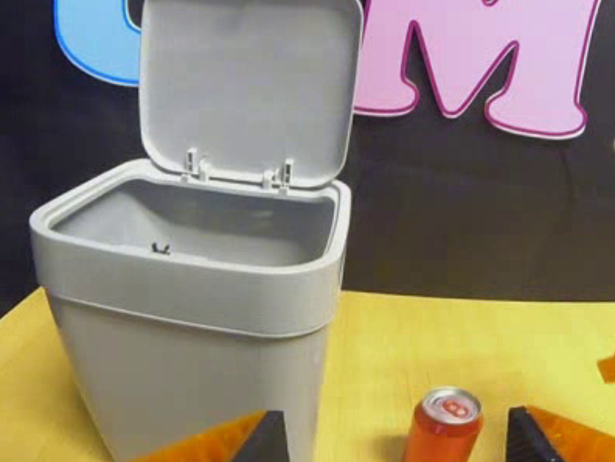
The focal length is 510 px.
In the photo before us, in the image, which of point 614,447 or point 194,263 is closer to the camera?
point 614,447

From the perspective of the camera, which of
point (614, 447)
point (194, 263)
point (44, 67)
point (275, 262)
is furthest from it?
point (44, 67)

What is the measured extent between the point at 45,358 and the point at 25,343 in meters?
0.049

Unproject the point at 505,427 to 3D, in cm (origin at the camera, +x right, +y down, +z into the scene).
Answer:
(21.4, 26.1, 49.6)

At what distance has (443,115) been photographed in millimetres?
609

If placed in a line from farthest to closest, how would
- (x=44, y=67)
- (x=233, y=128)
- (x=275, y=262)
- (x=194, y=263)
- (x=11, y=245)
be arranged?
(x=11, y=245)
(x=44, y=67)
(x=275, y=262)
(x=233, y=128)
(x=194, y=263)

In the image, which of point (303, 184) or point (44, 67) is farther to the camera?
point (44, 67)

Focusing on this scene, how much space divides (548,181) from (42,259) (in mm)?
632

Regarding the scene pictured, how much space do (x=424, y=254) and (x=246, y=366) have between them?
1.617ft

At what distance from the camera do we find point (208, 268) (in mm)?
253

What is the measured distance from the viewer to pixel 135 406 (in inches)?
12.60

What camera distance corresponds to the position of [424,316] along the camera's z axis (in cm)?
72.0

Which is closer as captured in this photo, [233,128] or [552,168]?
[233,128]

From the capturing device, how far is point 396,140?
0.635m

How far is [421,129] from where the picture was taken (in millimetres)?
623

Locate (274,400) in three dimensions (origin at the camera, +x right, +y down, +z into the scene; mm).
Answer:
(-25, 122, 301)

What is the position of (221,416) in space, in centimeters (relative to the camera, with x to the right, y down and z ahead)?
(-6.2, 14.1, 31.2)

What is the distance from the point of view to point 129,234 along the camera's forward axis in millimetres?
449

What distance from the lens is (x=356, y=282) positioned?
766 mm

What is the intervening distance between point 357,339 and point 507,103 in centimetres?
41.2

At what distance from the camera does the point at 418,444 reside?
39.9cm

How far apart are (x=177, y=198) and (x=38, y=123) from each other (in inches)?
14.02

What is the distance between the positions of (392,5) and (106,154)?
44.5 centimetres
